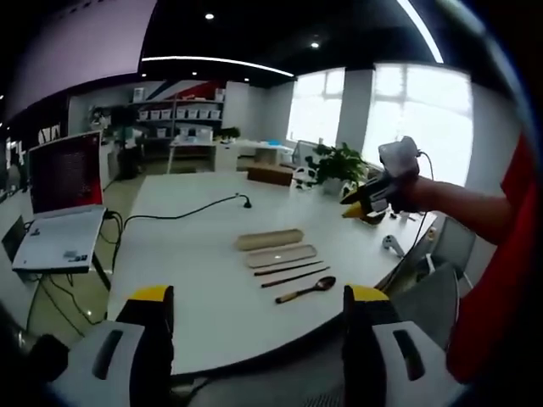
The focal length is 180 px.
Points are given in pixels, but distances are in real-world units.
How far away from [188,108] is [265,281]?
5985 mm

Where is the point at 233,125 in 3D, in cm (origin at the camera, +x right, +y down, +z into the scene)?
(-109.4, -266.3, 552.7)

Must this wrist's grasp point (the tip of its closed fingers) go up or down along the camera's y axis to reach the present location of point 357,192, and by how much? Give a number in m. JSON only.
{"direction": "up", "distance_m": 0.077}

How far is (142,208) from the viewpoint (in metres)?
0.665

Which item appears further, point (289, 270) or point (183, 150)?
point (183, 150)

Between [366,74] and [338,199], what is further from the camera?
[366,74]

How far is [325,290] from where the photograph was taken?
1.399 ft

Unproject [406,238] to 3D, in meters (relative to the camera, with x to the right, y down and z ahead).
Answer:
(0.760, 0.180, 0.739)

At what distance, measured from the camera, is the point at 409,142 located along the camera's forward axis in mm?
225

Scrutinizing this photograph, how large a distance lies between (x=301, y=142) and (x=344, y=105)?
1.201 m

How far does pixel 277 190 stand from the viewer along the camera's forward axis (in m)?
1.091

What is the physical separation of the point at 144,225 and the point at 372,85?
3530 millimetres

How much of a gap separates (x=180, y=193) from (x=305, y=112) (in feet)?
13.687

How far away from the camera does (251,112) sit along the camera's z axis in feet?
18.448

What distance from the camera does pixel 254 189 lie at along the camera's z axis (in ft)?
3.479

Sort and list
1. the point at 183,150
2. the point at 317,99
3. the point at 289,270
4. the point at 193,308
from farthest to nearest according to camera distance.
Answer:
the point at 183,150 → the point at 317,99 → the point at 289,270 → the point at 193,308

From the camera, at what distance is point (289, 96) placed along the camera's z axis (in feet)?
14.735

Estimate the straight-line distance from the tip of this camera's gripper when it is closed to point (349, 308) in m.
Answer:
0.066

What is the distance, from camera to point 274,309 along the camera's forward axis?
363mm

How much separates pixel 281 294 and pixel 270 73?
6.367m

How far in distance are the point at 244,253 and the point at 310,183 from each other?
721 mm

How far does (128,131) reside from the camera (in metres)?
2.935

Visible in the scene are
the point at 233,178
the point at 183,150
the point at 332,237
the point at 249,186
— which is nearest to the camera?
the point at 332,237

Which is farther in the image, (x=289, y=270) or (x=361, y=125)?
(x=361, y=125)

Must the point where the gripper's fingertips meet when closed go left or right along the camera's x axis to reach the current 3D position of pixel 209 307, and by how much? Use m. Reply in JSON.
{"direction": "left", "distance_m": 0.123}

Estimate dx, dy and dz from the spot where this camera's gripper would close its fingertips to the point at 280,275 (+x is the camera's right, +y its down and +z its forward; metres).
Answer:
(0.041, 0.143, 0.340)

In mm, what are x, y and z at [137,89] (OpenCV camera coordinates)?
(-4288, -3873, 3855)
